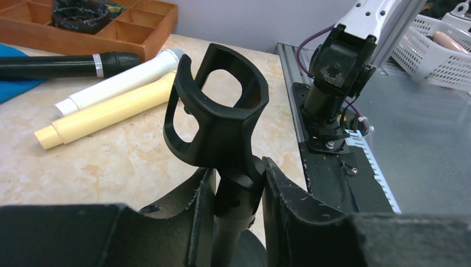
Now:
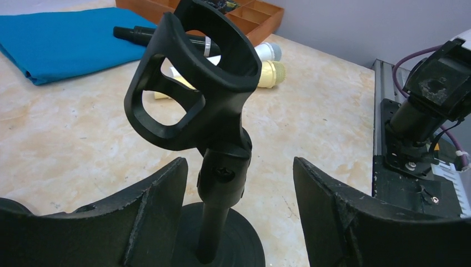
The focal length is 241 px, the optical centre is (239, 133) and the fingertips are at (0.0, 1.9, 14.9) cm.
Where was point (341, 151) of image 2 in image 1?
[269, 148]
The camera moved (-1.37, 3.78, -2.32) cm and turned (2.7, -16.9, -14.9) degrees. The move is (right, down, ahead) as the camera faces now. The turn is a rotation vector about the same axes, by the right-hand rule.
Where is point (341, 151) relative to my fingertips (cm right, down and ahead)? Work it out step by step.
In image 1: (269, 148)
Lens distortion: small
With the camera's turn undone = (269, 148) rotated by (-2.7, 16.9, 14.9) degrees = (339, 179)
Parallax in y = 179 − 151 = 28 px
Pixels from centre = 179 − 133 = 46 px
Depth = (focal length × move down − pixels from centre × move ahead) / parallax = (241 × 3.78 − 46 × (-2.32)) / 28 = (910.98 − (-106.72)) / 28 = 1017.7 / 28 = 36.3 cm
Right of the camera = (x − centre x) × depth / focal length = (341 − 239) × 36.3 / 241 = 15.4 cm
Down from the camera = (y − centre y) × depth / focal length = (151 − 133) × 36.3 / 241 = 2.7 cm
Offset = (right, down, depth) − fingertips = (15.4, 2.7, 36.3) − (0.0, 1.9, 14.9) = (15.4, 0.8, 21.4) cm
Between the fingers? no
